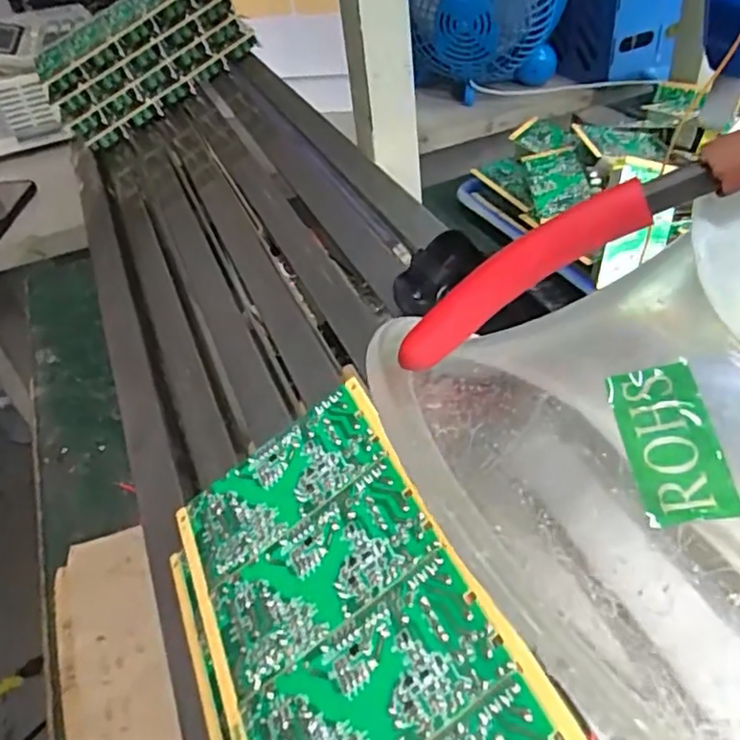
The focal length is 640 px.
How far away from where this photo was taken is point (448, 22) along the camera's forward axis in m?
0.746

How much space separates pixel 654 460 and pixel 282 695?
0.161 meters

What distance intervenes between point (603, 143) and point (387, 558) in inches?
16.69

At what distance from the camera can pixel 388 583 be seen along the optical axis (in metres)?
0.221

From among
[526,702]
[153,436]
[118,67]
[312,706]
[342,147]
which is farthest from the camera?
[118,67]

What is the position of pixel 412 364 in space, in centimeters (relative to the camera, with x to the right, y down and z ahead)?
(1.0, -0.1, 14.2)

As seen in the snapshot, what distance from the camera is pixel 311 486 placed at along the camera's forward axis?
25.7 cm

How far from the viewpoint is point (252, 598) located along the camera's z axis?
24.3 cm

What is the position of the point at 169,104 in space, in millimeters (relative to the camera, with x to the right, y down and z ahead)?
(-224, -298, 701)

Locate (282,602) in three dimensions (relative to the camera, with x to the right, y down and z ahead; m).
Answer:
(-0.031, 0.082, 0.237)

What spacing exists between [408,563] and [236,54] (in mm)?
646

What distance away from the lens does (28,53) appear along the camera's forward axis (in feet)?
2.533

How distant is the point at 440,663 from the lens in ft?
0.652

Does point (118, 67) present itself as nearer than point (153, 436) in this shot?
No

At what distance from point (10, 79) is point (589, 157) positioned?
0.712 metres

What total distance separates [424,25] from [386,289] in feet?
1.814

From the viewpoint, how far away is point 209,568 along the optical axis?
259 millimetres

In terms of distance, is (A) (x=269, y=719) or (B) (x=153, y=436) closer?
(A) (x=269, y=719)

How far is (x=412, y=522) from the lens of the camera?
0.227m

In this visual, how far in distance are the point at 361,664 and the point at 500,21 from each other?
741 mm

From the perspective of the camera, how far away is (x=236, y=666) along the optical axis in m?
0.232

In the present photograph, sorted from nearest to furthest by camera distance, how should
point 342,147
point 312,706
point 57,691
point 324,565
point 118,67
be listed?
point 312,706 → point 324,565 → point 57,691 → point 342,147 → point 118,67
